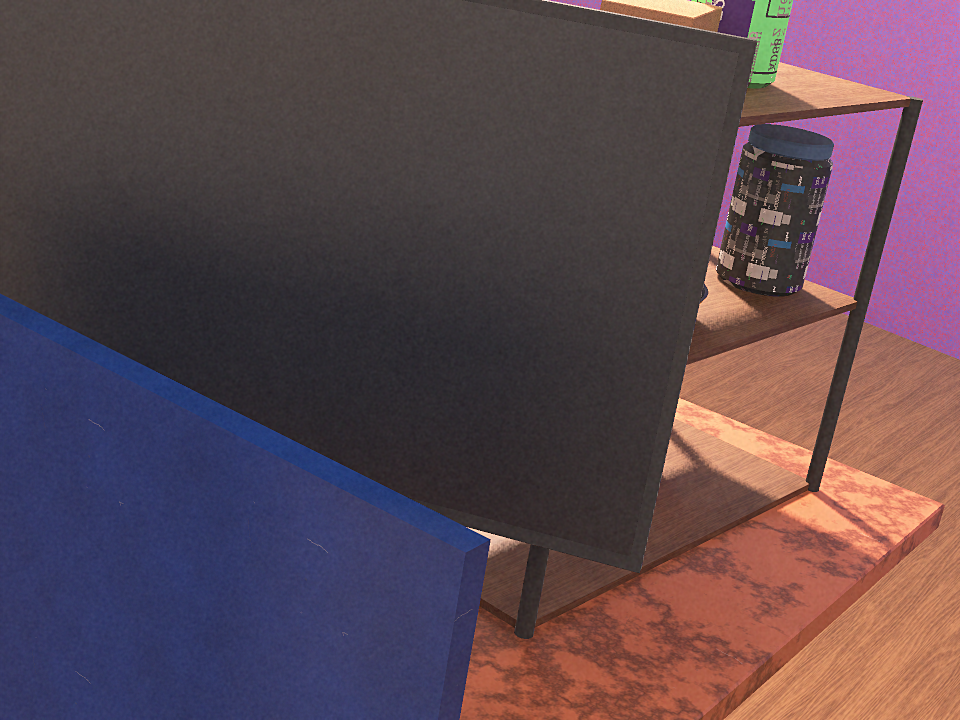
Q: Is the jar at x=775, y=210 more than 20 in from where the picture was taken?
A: Yep.
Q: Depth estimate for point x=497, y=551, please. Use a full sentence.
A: Point x=497, y=551 lies at roughly 48.5 in from the camera.
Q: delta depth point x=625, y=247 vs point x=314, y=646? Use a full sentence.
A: The depth of point x=625, y=247 exceeds that of point x=314, y=646 by 7.4 in.
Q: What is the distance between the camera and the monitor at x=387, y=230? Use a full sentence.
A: The distance from the camera to the monitor at x=387, y=230 is 38.0 in.
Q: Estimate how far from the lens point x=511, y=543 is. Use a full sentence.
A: Looking through the camera, point x=511, y=543 is about 49.1 in away.
